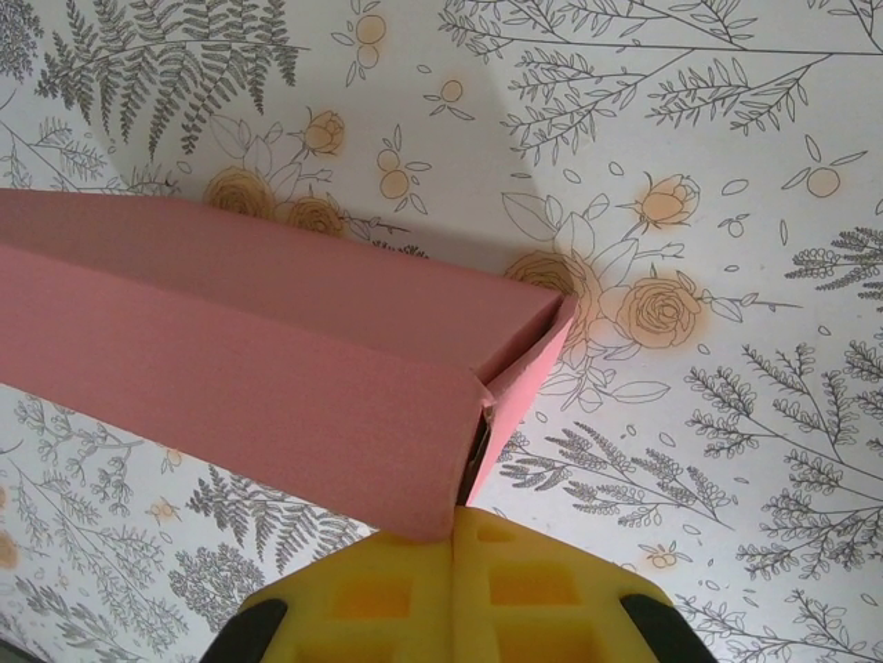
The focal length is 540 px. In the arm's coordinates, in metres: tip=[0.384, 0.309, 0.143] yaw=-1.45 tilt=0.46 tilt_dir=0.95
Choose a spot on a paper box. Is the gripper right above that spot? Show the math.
Paper box: pixel (353, 376)
Going straight down, the gripper lands at: (557, 378)
Offset right in the picture ≈ -0.014 m
Offset up in the picture ≈ 0.030 m
Picture right, in the arm's axes = (cos(yaw), sin(yaw)) = (cos(-1.45), sin(-1.45)) = (0.121, -0.993)
Picture up, in the arm's axes = (-sin(yaw), cos(yaw)) = (0.993, 0.121)
Move = offset right × picture right + offset up × picture up = -0.014 × (0.121, -0.993) + 0.030 × (0.993, 0.121) = (0.028, 0.018) m
Target = tip + move = (0.384, 0.309) + (0.028, 0.018) = (0.412, 0.327) m
Length of the move = √(0.028² + 0.018²) = 0.033 m
Lined up (within 0.02 m)? 0.033 ≥ 0.02, so no
